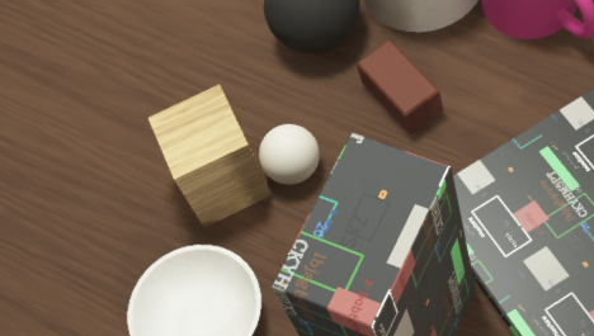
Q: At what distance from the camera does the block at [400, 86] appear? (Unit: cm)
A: Roughly 83.5cm
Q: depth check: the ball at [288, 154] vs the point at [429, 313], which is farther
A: The ball at [288, 154]
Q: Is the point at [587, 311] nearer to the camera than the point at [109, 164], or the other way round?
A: The point at [587, 311]
